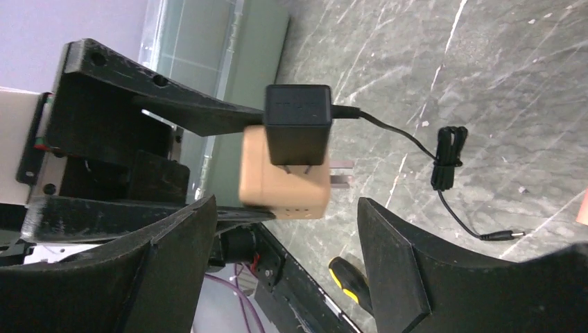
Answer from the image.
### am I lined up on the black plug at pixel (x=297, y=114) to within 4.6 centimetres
Yes.

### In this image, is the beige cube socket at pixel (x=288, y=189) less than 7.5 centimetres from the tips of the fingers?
Yes.

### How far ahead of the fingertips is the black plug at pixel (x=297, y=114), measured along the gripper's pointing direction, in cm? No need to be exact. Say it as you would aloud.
Three centimetres.

